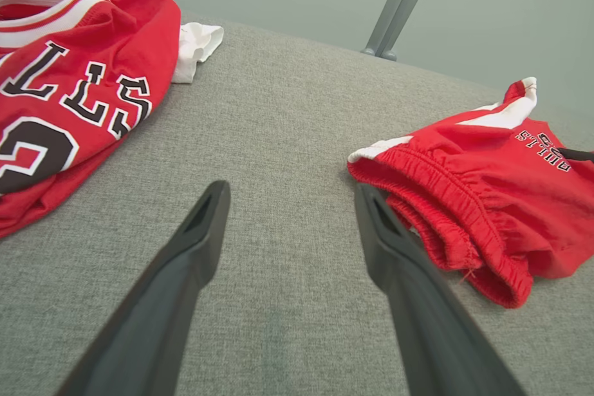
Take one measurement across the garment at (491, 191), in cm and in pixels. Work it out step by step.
Physical span ≈ 12.3 cm
Endpoints: (439, 121), (556, 277)
Span in pixels = √((556 - 439)² + (277 - 121)²) = 195 px
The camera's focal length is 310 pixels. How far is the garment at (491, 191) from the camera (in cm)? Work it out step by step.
Distance = focal length · physical span / span in pixels = 310 · 12.3 / 195 = 19.6 cm
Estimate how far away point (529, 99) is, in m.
0.337
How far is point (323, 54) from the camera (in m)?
0.356
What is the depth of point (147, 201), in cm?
17.7
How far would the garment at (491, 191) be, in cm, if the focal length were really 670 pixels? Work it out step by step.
Distance = focal length · physical span / span in pixels = 670 · 12.3 / 195 = 42.3 cm
